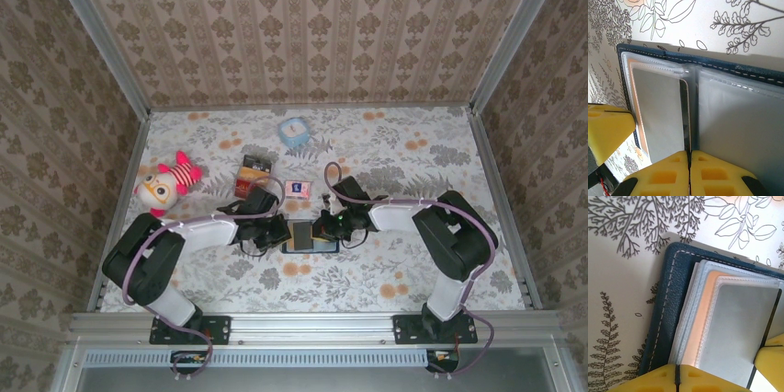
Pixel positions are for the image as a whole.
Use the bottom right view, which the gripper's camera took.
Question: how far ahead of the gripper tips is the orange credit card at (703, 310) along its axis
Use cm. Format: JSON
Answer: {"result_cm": 1.1}

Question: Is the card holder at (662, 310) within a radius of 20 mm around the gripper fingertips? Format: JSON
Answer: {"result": false}

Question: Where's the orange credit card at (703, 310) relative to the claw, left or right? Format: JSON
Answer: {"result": "right"}

